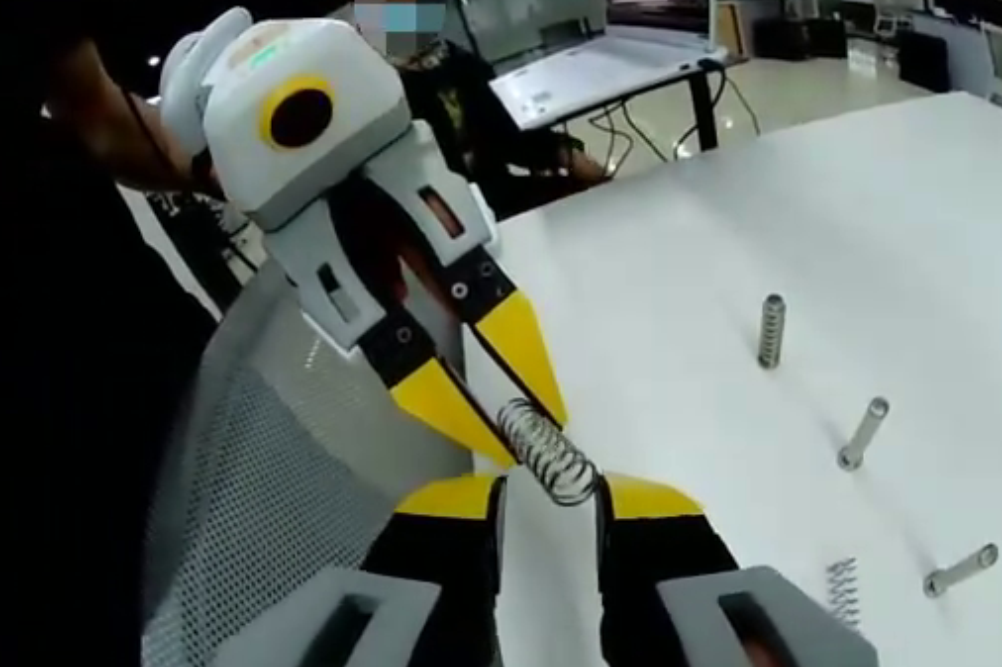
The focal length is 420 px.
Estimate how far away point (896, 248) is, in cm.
28.9
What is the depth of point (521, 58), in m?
5.026
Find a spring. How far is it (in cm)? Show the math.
Location: (539, 446)
Edges: (529, 469), (564, 436)
Size in pixels = sqrt((564 - 529)**2 + (469 - 436)**2) = 48 px
True size ~ 1.5 cm
Distance from the camera = focal length * true size / size in pixels = 420 * 1.5 / 48 = 13.1 cm
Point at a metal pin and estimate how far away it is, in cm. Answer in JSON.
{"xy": [852, 454], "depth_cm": 17.7}
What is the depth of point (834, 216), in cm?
35.0
